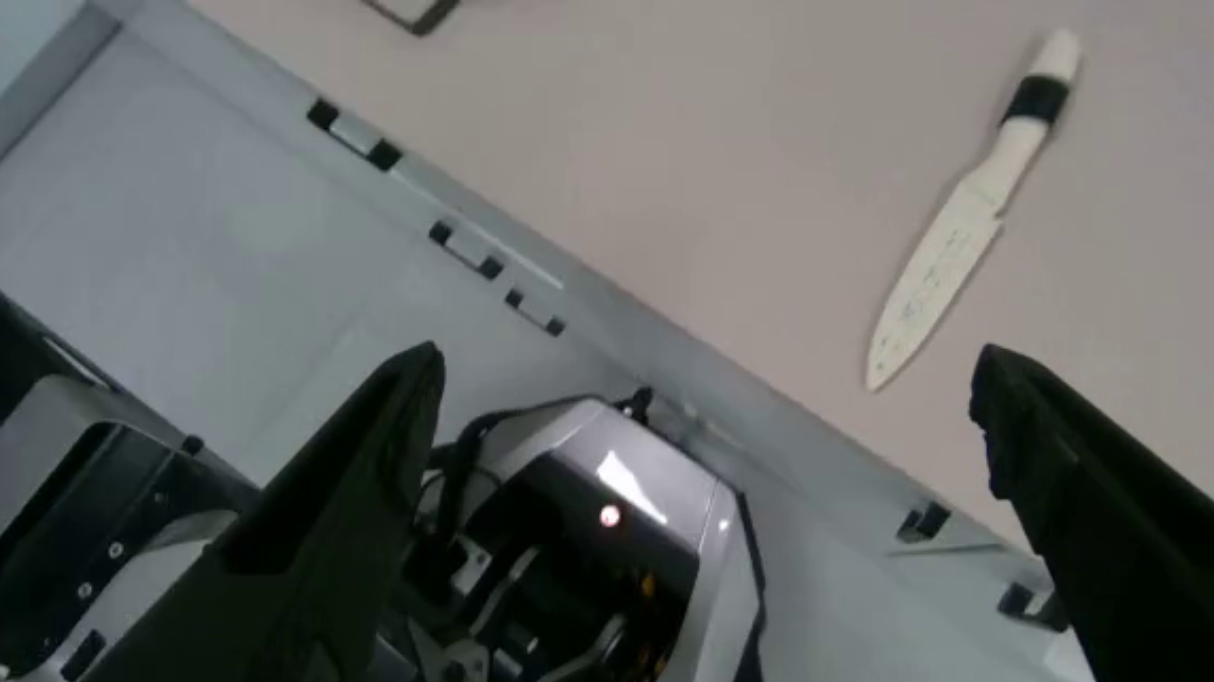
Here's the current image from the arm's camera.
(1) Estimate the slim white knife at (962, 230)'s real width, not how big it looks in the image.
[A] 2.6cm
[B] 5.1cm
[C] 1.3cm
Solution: [A] 2.6cm
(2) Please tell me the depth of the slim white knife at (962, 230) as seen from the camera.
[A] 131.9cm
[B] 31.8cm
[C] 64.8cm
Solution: [B] 31.8cm
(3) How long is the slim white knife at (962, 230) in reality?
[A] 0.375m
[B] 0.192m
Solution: [B] 0.192m
